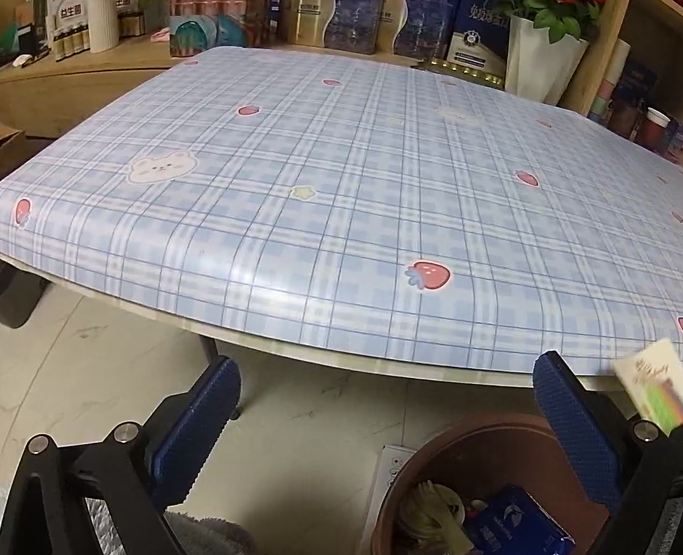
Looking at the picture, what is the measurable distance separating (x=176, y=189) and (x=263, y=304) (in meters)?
0.131

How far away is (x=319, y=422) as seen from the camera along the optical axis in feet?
2.111

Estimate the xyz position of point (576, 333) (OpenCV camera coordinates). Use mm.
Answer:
(160, 42, 212)

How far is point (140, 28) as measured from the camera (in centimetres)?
83.7

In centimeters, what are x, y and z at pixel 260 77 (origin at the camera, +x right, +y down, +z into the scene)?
(-12.7, -28.7, 46.7)

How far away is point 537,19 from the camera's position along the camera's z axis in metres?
0.452

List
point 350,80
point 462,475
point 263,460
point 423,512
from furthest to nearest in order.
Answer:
1. point 263,460
2. point 350,80
3. point 462,475
4. point 423,512

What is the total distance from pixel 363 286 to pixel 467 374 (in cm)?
8.6

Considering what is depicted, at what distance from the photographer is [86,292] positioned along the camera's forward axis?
0.237 metres

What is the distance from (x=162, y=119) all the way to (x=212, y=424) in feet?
1.244

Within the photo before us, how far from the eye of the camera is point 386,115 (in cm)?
40.7

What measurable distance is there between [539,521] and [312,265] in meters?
0.382

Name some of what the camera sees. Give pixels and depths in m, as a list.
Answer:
- table (326, 188): 0.286 m
- bin (445, 449): 0.319 m

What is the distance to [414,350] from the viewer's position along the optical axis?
0.213m

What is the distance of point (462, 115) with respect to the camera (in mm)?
448

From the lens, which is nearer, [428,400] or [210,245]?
[210,245]

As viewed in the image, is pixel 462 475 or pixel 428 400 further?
pixel 428 400

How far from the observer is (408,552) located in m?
0.339
